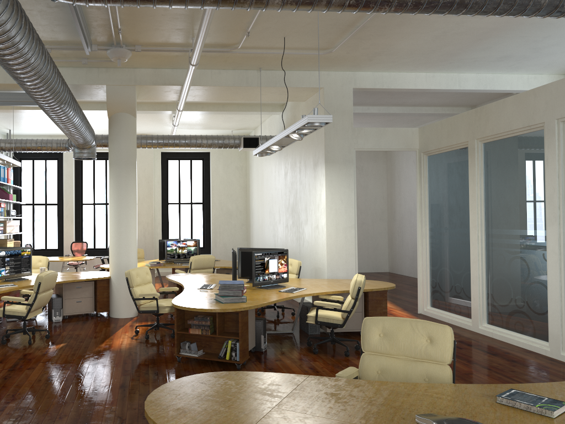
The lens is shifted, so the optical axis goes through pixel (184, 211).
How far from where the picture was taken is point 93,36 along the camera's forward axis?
7.14 metres

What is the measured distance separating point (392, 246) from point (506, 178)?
9302 mm

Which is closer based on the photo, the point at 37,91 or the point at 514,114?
the point at 37,91

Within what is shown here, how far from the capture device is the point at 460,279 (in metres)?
7.96

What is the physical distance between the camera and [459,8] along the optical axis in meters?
3.84

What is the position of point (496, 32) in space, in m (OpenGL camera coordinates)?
(4.55, 2.61, -7.13)

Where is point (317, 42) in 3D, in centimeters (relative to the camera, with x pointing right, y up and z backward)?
(203, 258, -747)

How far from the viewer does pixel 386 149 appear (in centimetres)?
897

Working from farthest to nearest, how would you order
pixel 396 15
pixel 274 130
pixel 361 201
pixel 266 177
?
pixel 361 201, pixel 266 177, pixel 274 130, pixel 396 15

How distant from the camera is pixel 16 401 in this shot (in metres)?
4.77

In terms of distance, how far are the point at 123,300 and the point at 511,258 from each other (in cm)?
608

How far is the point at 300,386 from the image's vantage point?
9.63ft

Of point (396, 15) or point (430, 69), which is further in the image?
point (430, 69)

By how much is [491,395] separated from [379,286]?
4.68 m

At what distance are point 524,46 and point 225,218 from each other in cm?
938

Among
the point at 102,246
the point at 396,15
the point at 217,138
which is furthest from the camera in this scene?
the point at 102,246

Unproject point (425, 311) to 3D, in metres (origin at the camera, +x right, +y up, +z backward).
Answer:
(4.35, -1.80, -8.85)

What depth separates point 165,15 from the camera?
21.0 feet

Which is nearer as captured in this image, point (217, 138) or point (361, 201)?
point (217, 138)

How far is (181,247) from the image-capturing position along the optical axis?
1160 cm

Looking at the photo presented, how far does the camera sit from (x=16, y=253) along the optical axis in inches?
333

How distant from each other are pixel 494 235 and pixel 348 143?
2823 mm

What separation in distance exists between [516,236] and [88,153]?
25.7 ft
